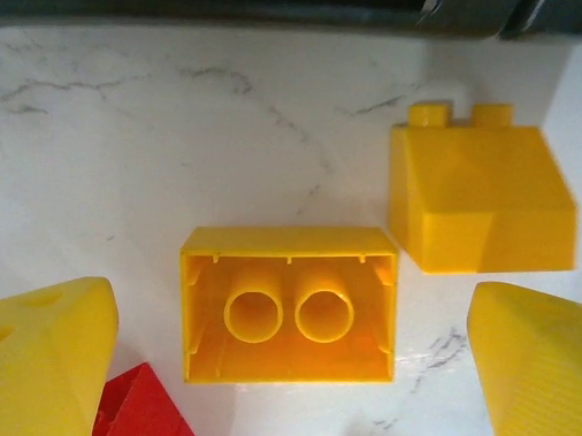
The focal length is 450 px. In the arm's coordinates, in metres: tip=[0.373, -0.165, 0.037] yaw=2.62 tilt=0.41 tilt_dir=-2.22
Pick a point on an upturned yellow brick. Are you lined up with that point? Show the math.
Upturned yellow brick: at (290, 304)
Spot straight below the gripper: (291, 292)
Error right in the image ≈ -0.001 m
Error up in the image ≈ -0.005 m
Image right, in the arm's axes = (cos(yaw), sin(yaw)) = (cos(2.62), sin(2.62)) = (-0.867, 0.498)
Image up, in the arm's axes = (-sin(yaw), cos(yaw)) = (-0.498, -0.867)
Move = error right × image right + error up × image up = -0.001 × (-0.867, 0.498) + (-0.005) × (-0.498, -0.867) = (0.003, 0.004) m
Target = tip + move = (0.373, -0.165) + (0.003, 0.004) = (0.376, -0.161) m
Distance to move = √(0.003² + 0.004²) = 0.005 m
Lined up (within 0.02 m)? 0.005 < 0.02, so yes
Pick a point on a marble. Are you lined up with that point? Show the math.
Marble: at (94, 154)
Spot straight below the gripper: (291, 292)
Error right in the image ≈ -0.051 m
Error up in the image ≈ 0.029 m
Image right, in the arm's axes = (cos(yaw), sin(yaw)) = (cos(2.62), sin(2.62)) = (-0.867, 0.498)
Image up, in the arm's axes = (-sin(yaw), cos(yaw)) = (-0.498, -0.867)
Move = error right × image right + error up × image up = -0.051 × (-0.867, 0.498) + 0.029 × (-0.498, -0.867) = (0.030, -0.051) m
Target = tip + move = (0.373, -0.165) + (0.030, -0.051) = (0.403, -0.216) m
Distance to move = √(0.030² + (-0.051)²) = 0.059 m
Lined up (within 0.02 m)? 0.059 ≥ 0.02, so no
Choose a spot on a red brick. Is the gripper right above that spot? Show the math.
Red brick: at (139, 410)
Spot straight below the gripper: (291, 292)
Error right in the image ≈ -0.038 m
Error up in the image ≈ -0.034 m
Image right, in the arm's axes = (cos(yaw), sin(yaw)) = (cos(2.62), sin(2.62)) = (-0.867, 0.498)
Image up, in the arm's axes = (-sin(yaw), cos(yaw)) = (-0.498, -0.867)
Move = error right × image right + error up × image up = -0.038 × (-0.867, 0.498) + (-0.034) × (-0.498, -0.867) = (0.050, 0.011) m
Target = tip + move = (0.373, -0.165) + (0.050, 0.011) = (0.423, -0.154) m
Distance to move = √(0.050² + 0.011²) = 0.051 m
Lined up (within 0.02 m)? 0.051 ≥ 0.02, so no
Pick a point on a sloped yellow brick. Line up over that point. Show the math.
Sloped yellow brick: at (480, 198)
Spot straight below the gripper: (291, 292)
Error right in the image ≈ 0.037 m
Error up in the image ≈ 0.024 m
Image right, in the arm's axes = (cos(yaw), sin(yaw)) = (cos(2.62), sin(2.62)) = (-0.867, 0.498)
Image up, in the arm's axes = (-sin(yaw), cos(yaw)) = (-0.498, -0.867)
Move = error right × image right + error up × image up = 0.037 × (-0.867, 0.498) + 0.024 × (-0.498, -0.867) = (-0.044, -0.002) m
Target = tip + move = (0.373, -0.165) + (-0.044, -0.002) = (0.329, -0.167) m
Distance to move = √((-0.044)² + (-0.002)²) = 0.044 m
Lined up before the move (within 0.02 m)? 0.044 ≥ 0.02, so no
